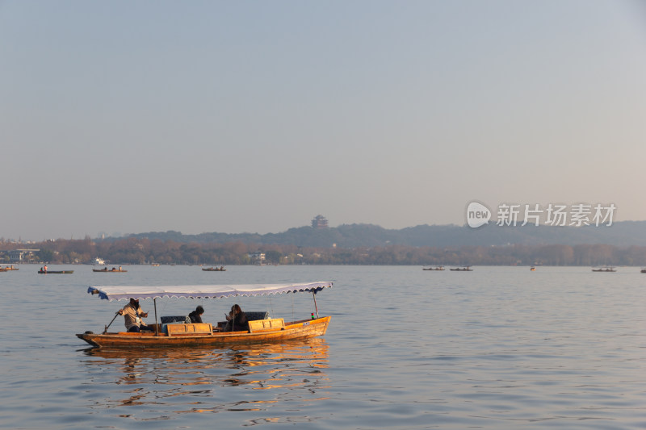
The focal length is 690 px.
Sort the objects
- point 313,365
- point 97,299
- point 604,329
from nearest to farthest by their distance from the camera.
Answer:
point 313,365 → point 604,329 → point 97,299

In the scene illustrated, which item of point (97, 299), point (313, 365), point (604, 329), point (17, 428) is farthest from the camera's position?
point (97, 299)

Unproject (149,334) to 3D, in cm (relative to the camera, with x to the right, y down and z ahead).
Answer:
(-814, 562, 3256)

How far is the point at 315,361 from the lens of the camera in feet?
96.6

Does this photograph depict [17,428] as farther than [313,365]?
No

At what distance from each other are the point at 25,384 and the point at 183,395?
6.09 meters

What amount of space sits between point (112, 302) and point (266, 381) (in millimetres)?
52259

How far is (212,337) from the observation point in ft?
110

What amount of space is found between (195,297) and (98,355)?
220 inches

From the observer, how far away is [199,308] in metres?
34.7

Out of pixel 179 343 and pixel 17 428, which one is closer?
pixel 17 428

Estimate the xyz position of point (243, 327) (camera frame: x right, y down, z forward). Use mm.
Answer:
(-3992, 5633, 34781)

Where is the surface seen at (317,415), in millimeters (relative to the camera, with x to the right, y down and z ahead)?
(-144, 5504, 18969)

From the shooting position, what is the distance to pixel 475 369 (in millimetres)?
27328

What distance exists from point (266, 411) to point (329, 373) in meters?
6.95

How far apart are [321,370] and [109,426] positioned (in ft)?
35.2

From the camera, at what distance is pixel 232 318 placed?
3500 cm

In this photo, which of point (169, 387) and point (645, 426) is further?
point (169, 387)

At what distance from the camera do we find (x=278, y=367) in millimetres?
28000

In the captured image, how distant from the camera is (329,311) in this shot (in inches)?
2410

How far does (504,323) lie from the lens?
49.4 metres

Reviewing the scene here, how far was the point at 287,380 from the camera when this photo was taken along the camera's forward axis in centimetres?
2486

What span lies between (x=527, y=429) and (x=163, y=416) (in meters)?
9.49
